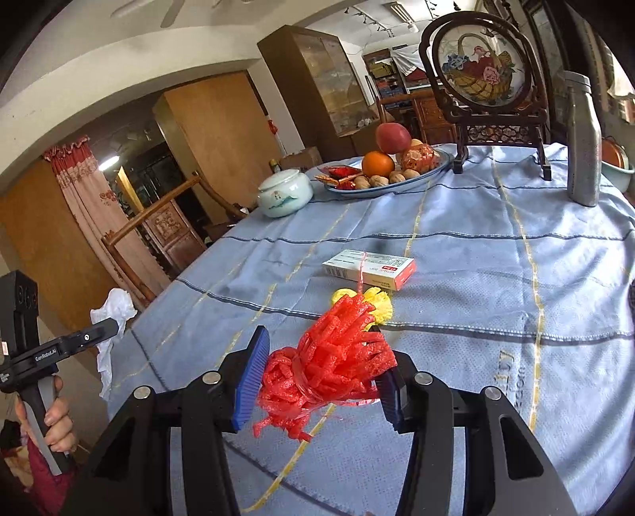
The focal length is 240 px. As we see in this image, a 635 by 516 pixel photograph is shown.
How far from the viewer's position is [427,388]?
67 mm

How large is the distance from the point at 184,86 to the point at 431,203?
92.70 inches

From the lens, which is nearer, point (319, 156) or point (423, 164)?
point (423, 164)

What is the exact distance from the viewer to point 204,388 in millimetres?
66

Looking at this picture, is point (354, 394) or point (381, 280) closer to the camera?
point (354, 394)

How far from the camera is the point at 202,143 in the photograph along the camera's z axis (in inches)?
69.12

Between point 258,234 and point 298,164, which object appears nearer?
point 258,234

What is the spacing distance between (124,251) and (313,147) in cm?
194.2

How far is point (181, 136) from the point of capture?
1.618 metres

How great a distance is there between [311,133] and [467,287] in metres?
2.525

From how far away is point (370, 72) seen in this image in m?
3.798

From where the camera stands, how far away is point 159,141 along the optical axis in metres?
2.685

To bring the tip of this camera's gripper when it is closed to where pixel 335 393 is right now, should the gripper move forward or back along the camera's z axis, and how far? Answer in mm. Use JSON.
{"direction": "back", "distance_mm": 46}

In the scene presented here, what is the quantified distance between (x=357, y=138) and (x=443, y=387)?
256.7 cm

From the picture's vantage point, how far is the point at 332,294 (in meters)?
0.282

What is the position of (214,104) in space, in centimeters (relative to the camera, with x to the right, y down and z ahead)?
(-99.5, -157.2, 176.4)

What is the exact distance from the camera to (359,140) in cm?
223.4

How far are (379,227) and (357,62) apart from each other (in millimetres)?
5060

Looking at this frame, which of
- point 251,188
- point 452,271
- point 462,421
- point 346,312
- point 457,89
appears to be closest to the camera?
point 462,421

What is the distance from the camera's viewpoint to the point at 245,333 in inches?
11.16

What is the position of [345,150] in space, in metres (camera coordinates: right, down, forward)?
(0.265, -1.202, 2.234)

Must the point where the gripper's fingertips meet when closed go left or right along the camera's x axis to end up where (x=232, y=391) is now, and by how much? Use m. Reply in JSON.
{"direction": "left", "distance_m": 0.029}

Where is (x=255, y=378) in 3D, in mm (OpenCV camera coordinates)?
(-25, 42, 86)

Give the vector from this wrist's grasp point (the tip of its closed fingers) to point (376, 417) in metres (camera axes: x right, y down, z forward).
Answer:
(0.041, 0.072, 0.024)

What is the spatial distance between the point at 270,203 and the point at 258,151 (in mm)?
2125

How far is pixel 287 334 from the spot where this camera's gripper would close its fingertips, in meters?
0.138

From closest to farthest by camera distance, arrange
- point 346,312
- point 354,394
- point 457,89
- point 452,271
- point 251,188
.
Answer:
point 354,394 < point 346,312 < point 452,271 < point 457,89 < point 251,188
